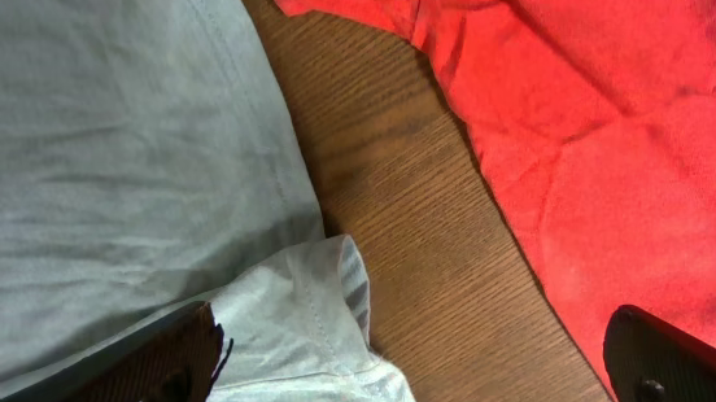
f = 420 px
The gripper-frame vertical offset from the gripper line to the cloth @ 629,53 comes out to 4 centimeters up.
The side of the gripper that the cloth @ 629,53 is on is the right.
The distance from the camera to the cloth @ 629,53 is 17 centimeters.
